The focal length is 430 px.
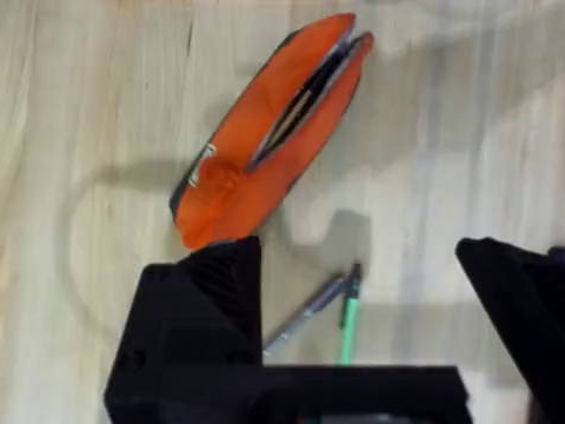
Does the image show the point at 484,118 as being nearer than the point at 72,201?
No

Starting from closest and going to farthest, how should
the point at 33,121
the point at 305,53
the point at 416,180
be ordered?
the point at 305,53 → the point at 33,121 → the point at 416,180

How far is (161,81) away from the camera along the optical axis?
0.392m

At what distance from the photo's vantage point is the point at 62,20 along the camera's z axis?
1.243 ft

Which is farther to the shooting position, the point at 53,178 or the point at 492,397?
the point at 492,397

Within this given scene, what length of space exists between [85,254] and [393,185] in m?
0.299

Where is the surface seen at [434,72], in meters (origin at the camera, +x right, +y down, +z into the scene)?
(0.148, -0.136, 0.428)

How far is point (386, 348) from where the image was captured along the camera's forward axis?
1.397 ft

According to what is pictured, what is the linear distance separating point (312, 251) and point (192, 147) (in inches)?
5.92

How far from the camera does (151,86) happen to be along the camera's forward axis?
15.38 inches

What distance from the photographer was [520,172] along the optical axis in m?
0.442

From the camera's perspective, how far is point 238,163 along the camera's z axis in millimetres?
307

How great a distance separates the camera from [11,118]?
37.4 centimetres

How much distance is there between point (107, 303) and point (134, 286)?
0.029 metres

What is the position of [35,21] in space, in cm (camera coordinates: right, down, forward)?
(-22.1, -17.0, 37.6)

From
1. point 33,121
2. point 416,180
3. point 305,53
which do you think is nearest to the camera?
point 305,53

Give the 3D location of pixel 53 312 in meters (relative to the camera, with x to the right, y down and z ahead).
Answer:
(-0.209, 0.092, 0.381)

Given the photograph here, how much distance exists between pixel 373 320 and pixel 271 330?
0.332 feet

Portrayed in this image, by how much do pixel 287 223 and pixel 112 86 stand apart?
0.671ft

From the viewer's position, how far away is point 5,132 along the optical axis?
14.71 inches

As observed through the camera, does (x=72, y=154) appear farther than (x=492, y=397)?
No

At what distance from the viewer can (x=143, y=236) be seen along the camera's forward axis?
392 millimetres

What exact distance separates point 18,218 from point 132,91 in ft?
0.506
